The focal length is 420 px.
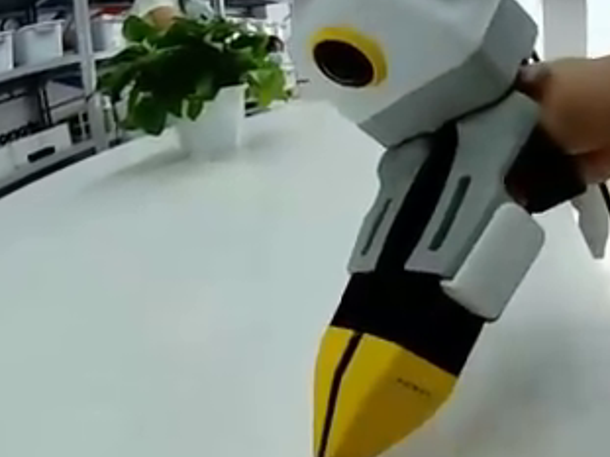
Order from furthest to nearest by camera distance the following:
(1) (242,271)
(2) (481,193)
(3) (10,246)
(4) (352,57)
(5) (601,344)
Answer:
(3) (10,246) → (1) (242,271) → (5) (601,344) → (4) (352,57) → (2) (481,193)

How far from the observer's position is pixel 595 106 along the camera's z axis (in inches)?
4.91

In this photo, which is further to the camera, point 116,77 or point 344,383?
point 116,77

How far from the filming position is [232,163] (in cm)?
68.8

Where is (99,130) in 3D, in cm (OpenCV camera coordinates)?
(-126.6, -66.3, 232.6)

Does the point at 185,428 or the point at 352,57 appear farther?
the point at 185,428

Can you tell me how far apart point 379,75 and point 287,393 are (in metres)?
0.14

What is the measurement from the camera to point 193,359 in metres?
0.22

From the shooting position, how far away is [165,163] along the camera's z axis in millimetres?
786

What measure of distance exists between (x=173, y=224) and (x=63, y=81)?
2.74 m

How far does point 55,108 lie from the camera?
243.5cm

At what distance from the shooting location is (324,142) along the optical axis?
2.590 feet

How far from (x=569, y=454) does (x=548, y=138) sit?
13.0 cm

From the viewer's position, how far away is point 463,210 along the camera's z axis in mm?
113

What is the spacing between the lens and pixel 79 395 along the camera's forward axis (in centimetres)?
19.5

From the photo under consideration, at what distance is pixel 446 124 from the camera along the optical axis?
0.14 m

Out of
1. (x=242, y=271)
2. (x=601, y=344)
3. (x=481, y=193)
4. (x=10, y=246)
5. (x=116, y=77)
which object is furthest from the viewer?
(x=116, y=77)

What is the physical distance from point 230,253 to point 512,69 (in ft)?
0.89

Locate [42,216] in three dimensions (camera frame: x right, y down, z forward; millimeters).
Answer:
(-428, -42, 586)

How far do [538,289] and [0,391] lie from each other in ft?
1.21

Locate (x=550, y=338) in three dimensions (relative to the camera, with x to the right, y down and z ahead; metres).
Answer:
(0.142, 0.058, 0.204)

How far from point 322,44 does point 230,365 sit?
0.16 m

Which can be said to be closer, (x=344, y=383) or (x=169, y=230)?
(x=344, y=383)
